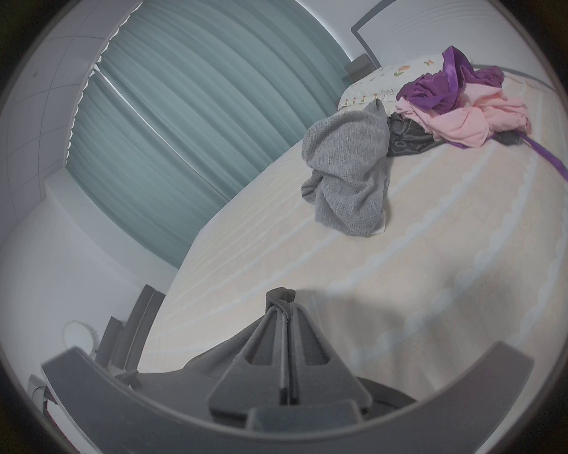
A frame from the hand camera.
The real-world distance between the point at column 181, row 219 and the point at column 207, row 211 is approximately 41 centimetres.
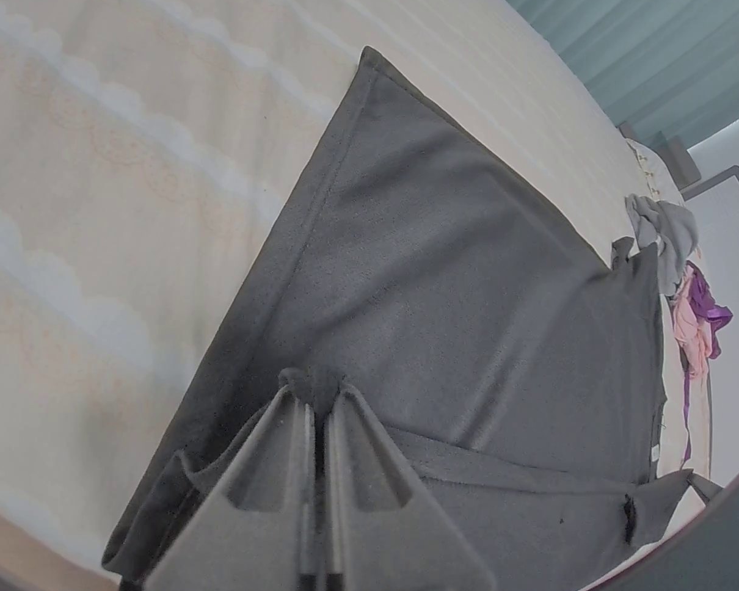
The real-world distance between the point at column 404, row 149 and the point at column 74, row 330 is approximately 19 centimetres.
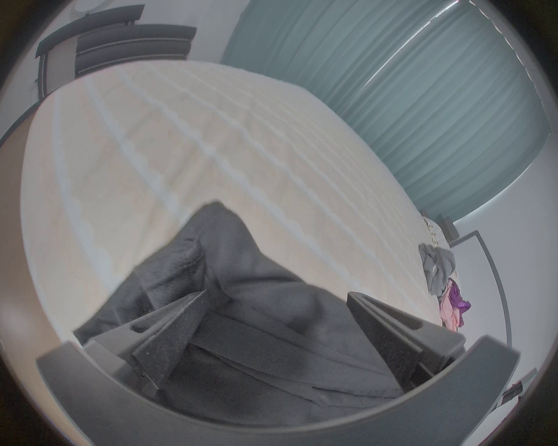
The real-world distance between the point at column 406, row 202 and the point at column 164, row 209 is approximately 106 centimetres.
